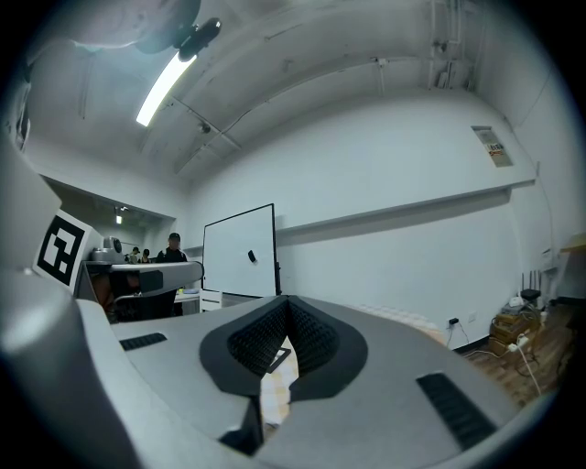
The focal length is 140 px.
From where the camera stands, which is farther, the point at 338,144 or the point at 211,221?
the point at 211,221

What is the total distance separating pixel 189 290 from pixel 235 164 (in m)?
1.99

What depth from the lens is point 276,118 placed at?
5.418 ft

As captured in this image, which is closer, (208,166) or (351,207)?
(351,207)

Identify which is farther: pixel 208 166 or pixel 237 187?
pixel 208 166

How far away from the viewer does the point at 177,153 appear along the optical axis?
210.2 centimetres

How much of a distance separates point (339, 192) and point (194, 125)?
2.47 m

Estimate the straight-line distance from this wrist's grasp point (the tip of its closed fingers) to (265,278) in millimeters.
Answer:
1162

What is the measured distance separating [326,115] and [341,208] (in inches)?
49.78

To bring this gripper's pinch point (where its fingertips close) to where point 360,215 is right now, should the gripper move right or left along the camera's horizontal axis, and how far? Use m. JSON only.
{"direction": "right", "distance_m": 0.609}

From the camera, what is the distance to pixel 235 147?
2.06 metres

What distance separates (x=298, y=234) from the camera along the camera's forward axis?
1451 mm

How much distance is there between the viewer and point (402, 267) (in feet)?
3.11

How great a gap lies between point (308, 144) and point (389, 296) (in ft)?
5.69

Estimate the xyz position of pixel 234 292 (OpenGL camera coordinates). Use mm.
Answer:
(-583, -652, -1305)

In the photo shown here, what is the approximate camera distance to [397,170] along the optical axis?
3.151ft

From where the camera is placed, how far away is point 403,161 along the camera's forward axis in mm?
943

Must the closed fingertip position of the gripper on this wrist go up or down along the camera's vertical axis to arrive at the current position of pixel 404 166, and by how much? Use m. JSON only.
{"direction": "up", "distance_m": 0.606}

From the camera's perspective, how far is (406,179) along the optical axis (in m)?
0.92

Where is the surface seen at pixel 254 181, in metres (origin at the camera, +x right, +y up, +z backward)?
(-0.475, 0.620, -1.692)

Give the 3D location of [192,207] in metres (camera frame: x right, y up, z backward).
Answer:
(-1.973, 0.452, -2.416)

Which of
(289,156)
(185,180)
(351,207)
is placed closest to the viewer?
(351,207)

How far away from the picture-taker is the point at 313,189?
1.29 metres

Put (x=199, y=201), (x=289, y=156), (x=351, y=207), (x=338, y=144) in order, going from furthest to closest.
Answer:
(x=199, y=201) → (x=289, y=156) → (x=338, y=144) → (x=351, y=207)

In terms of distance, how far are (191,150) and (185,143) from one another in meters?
0.20

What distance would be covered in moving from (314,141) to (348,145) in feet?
1.30

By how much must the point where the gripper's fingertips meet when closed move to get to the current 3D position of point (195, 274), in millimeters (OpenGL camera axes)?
(-106, 0, -34)
